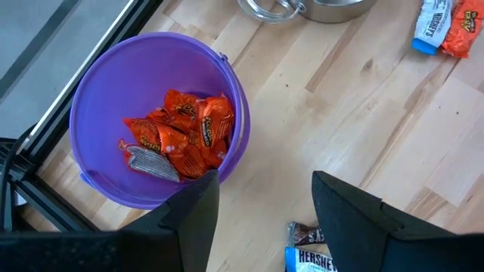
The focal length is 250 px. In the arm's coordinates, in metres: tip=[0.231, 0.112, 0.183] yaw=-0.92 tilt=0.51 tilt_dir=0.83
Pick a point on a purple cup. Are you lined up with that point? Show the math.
Purple cup: pixel (151, 113)
Going straight down, the gripper lands at: (268, 177)
Offset right in the picture ≈ -0.136 m
Offset up in the picture ≈ 0.074 m
Picture right, in the arm's axes = (cos(yaw), sin(yaw)) = (cos(-0.92), sin(-0.92)) = (0.606, -0.796)
Picture up, in the arm's axes = (-sin(yaw), cos(yaw)) = (0.796, 0.606)
Move = offset right × picture right + offset up × picture up = -0.136 × (0.606, -0.796) + 0.074 × (0.796, 0.606) = (-0.024, 0.153) m
New position = tip + move = (0.231, 0.112) + (-0.024, 0.153) = (0.207, 0.265) m
Length of the move = √((-0.024)² + 0.153²) = 0.155 m
Lined up (within 0.02 m)? 0.155 ≥ 0.02, so no
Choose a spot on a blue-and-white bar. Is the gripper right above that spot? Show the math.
Blue-and-white bar: pixel (314, 260)
Going straight down, the gripper lands at: (268, 177)
Offset right in the picture ≈ 0.048 m
Offset up in the picture ≈ -0.091 m
Picture right, in the arm's axes = (cos(yaw), sin(yaw)) = (cos(-0.92), sin(-0.92)) = (0.606, -0.796)
Picture up, in the arm's axes = (-sin(yaw), cos(yaw)) = (0.796, 0.606)
Move = offset right × picture right + offset up × picture up = 0.048 × (0.606, -0.796) + (-0.091) × (0.796, 0.606) = (-0.043, -0.093) m
New position = tip + move = (0.231, 0.112) + (-0.043, -0.093) = (0.188, 0.019) m
Length of the move = √((-0.043)² + (-0.093)²) = 0.102 m
Lined up (within 0.02 m)? 0.102 ≥ 0.02, so no
